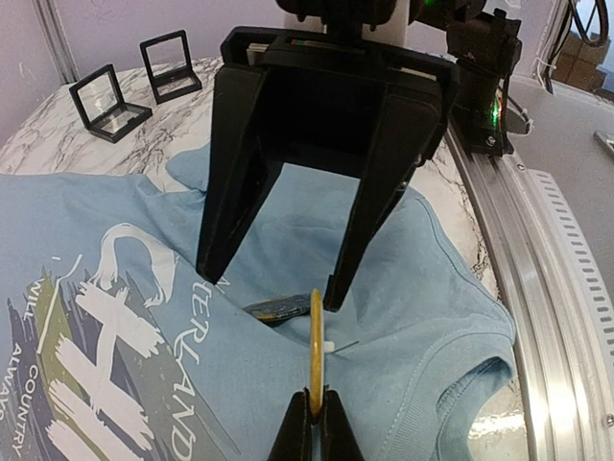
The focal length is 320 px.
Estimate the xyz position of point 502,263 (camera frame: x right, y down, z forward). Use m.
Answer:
(0.157, 0.022, 0.237)

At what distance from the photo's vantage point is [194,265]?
22.4 centimetres

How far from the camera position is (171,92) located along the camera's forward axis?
39.5 cm

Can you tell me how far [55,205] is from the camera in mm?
273

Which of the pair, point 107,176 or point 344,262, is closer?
point 344,262

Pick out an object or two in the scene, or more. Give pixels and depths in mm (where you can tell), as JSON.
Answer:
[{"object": "metal rail", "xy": [537, 270], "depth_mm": 233}, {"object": "thin yellow round brooch", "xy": [316, 347]}]

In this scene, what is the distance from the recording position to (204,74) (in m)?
0.443

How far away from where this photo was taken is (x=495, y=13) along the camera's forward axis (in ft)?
0.814

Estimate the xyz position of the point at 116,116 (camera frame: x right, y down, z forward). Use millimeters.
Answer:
(-269, -165, 366)

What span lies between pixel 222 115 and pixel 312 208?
0.507 ft

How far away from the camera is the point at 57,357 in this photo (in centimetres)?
17.9

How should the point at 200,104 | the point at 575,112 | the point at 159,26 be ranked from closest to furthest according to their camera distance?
the point at 200,104, the point at 575,112, the point at 159,26

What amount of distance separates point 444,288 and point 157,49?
1.822 feet

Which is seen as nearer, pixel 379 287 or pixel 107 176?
pixel 379 287

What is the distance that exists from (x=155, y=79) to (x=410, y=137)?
46.7 centimetres

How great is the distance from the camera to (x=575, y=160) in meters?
0.336

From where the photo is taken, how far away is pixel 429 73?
11.1 cm

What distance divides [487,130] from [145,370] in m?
0.407
